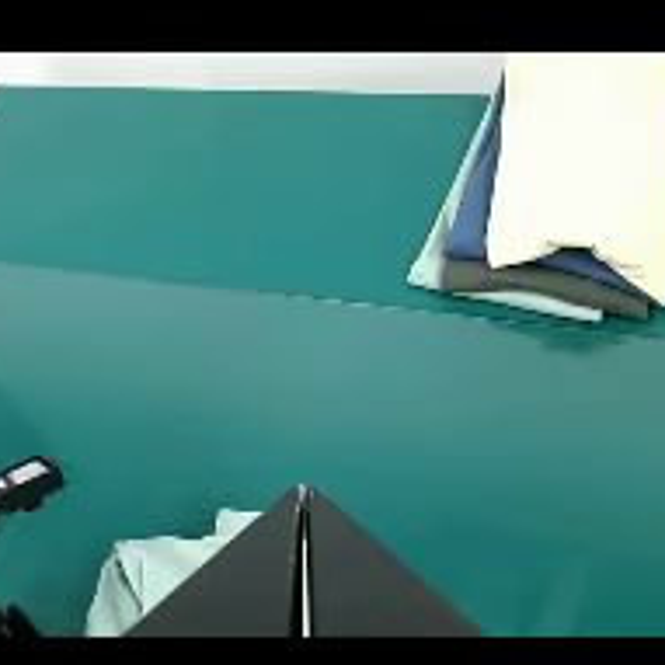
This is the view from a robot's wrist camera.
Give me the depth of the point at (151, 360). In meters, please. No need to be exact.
0.78m

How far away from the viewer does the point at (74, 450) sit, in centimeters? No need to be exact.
73cm

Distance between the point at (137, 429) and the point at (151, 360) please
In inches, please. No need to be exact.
3in

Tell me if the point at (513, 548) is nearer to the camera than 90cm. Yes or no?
Yes

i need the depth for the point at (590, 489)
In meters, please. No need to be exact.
0.63m

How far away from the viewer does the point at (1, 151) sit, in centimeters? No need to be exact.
107cm

